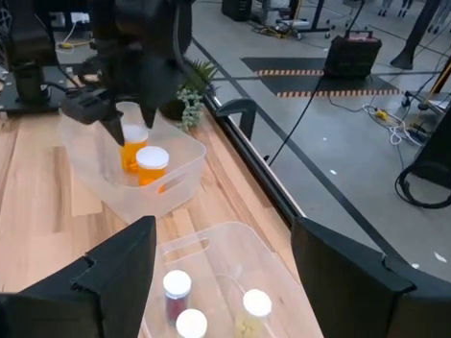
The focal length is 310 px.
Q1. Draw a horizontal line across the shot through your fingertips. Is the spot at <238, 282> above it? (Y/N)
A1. N

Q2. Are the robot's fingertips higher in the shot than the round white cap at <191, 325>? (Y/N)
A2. Y

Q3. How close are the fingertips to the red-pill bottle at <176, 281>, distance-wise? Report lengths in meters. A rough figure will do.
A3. 0.21 meters

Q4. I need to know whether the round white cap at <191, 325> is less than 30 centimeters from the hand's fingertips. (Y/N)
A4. Y

